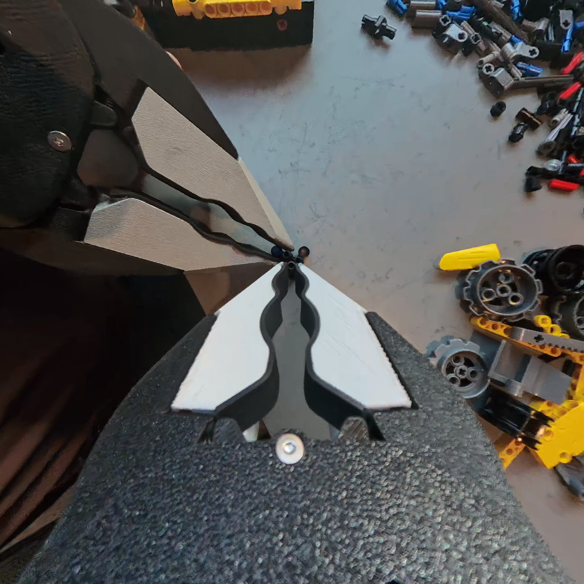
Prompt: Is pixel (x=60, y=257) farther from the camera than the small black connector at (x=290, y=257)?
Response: No.

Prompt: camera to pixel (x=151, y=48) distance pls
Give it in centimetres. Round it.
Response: 9

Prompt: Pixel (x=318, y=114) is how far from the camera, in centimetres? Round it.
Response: 17

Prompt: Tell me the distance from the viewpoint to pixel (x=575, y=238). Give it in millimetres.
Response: 163

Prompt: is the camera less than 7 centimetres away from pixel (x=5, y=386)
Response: No.

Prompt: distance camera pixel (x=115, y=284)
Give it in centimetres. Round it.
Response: 26

